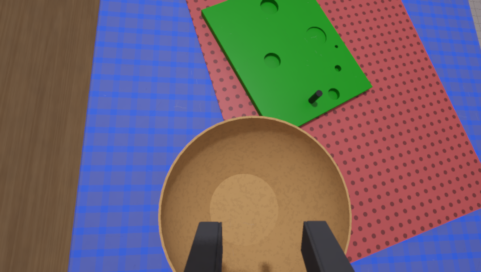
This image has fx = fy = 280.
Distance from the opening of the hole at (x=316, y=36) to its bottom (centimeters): 0.3
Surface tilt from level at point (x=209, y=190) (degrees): 44
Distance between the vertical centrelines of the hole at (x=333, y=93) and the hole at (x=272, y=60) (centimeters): 9.5
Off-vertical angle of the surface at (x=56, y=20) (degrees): 0
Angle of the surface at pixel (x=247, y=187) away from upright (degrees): 90
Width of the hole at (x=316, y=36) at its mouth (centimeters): 3.1
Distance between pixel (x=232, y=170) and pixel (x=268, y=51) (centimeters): 17.0
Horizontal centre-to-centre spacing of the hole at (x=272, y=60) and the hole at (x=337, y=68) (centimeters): 9.4
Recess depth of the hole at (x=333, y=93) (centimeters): 0.7
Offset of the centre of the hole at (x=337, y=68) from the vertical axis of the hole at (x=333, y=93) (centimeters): 4.0
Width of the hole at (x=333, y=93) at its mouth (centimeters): 1.7
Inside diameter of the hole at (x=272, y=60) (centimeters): 2.3
